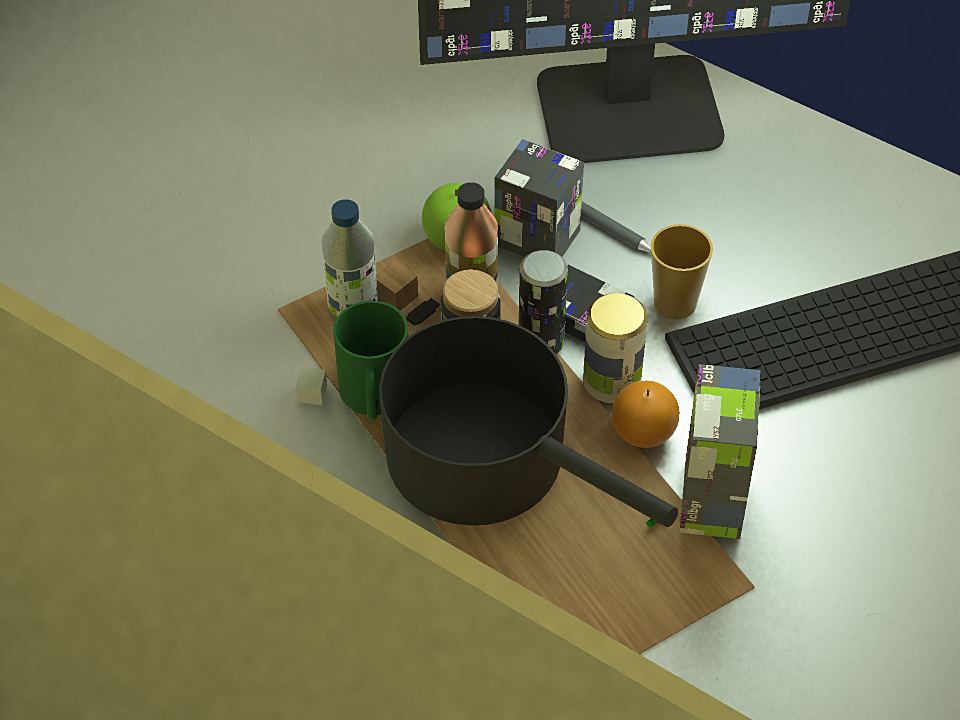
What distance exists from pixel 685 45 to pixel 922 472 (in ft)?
5.698

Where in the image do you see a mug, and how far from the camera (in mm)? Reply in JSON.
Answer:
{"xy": [366, 338], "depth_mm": 2221}

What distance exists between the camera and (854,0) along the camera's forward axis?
12.505 feet

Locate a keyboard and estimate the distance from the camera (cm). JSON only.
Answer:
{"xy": [833, 332], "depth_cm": 225.8}

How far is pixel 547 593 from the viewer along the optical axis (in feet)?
6.757

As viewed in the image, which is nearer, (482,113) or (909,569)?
(909,569)

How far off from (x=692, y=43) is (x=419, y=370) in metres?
1.741

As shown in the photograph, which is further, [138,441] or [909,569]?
[909,569]

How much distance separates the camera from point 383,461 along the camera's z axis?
2168 mm

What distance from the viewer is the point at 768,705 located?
1980 mm

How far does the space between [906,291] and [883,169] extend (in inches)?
8.41

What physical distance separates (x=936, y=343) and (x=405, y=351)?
24.16 inches

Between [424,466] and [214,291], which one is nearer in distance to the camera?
[424,466]

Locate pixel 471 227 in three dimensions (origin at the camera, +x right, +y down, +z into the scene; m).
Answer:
(-0.009, -0.147, 2.178)

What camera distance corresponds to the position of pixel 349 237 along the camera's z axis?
217.7 centimetres

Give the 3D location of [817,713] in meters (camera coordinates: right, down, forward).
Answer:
(0.339, 0.355, 1.975)

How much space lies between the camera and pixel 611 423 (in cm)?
219.6

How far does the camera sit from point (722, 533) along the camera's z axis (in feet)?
6.876

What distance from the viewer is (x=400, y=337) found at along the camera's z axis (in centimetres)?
219.6
